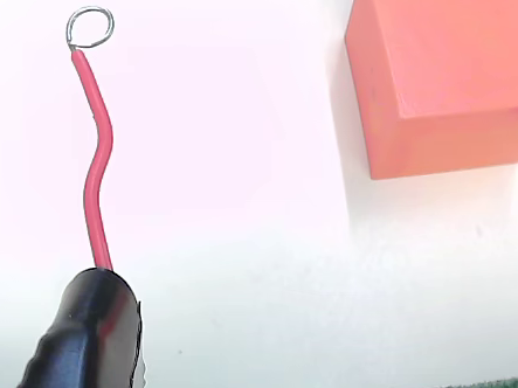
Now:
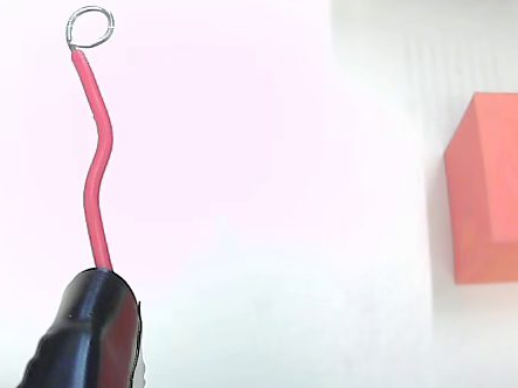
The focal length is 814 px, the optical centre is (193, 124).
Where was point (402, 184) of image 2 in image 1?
[299, 73]
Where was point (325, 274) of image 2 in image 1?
[219, 179]
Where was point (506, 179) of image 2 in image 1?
[410, 49]
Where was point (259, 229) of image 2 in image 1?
[141, 137]
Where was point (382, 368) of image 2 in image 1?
[296, 281]
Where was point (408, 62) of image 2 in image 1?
out of view
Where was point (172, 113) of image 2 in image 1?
[41, 24]
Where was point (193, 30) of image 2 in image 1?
out of view
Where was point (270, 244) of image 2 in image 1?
[155, 152]
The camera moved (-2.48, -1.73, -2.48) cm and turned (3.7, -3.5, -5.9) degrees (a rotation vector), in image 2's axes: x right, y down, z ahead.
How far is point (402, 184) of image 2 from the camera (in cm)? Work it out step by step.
In image 1: (299, 73)
Lens distortion: too large to triangulate
Estimated depth: about 28.4 cm
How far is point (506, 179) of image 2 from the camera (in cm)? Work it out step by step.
In image 1: (410, 49)
Lens distortion: too large to triangulate
Estimated depth: about 23.4 cm
